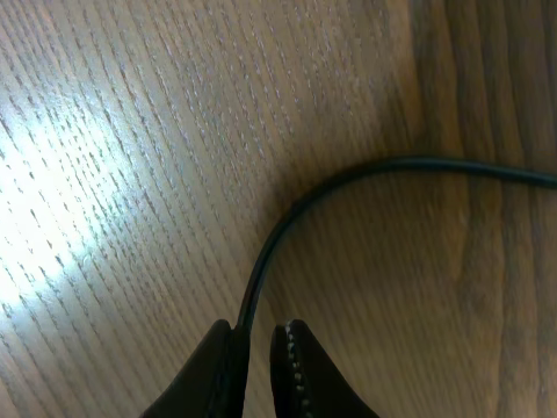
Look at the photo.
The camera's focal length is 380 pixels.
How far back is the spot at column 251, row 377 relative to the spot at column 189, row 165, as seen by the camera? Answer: Something like 2.5 centimeters.
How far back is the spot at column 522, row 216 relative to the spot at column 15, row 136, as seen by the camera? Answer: Something like 3.0 centimeters.
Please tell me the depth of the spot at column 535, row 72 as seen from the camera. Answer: 13.0 centimeters, roughly.
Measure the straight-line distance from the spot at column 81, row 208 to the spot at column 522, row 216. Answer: ~15.9 centimeters
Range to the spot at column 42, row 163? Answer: Maybe 11.7 centimeters.
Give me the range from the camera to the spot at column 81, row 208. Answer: I'd estimate 12.3 centimeters.
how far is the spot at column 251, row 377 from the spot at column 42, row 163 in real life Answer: Just about 10.9 centimeters.
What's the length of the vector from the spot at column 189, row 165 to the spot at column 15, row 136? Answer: Roughly 5.5 centimeters.
